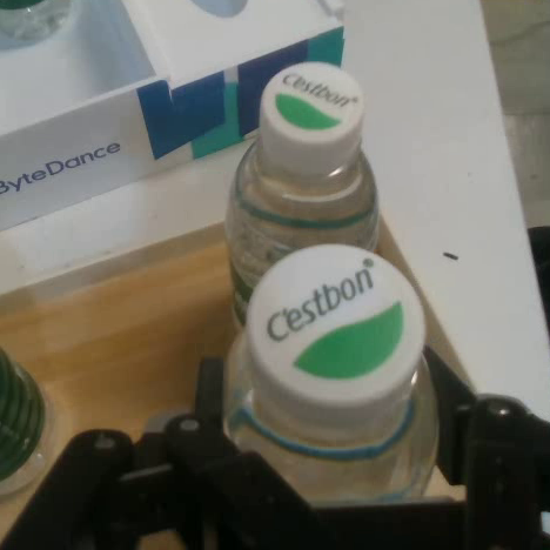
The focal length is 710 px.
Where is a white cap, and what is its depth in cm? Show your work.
Location: (312, 102)
Edge pixels: (312, 62), (312, 174)
Apparent size = 174 - 62 = 112 px
Actual size ≈ 3.5 cm
Distance from the camera = focal length * actual size / apparent size = 710 * 3.5 / 112 = 22.2 cm
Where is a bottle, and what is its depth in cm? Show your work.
Location: (304, 188)
Edge pixels: (229, 198), (374, 182)
Apparent size = sqrt((374 - 229)^2 + (198 - 182)^2) = 146 px
Actual size ≈ 5.3 cm
Distance from the camera = focal length * actual size / apparent size = 710 * 5.3 / 146 = 25.8 cm
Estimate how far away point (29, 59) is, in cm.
48.9
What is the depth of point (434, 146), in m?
0.433
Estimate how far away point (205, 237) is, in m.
0.406
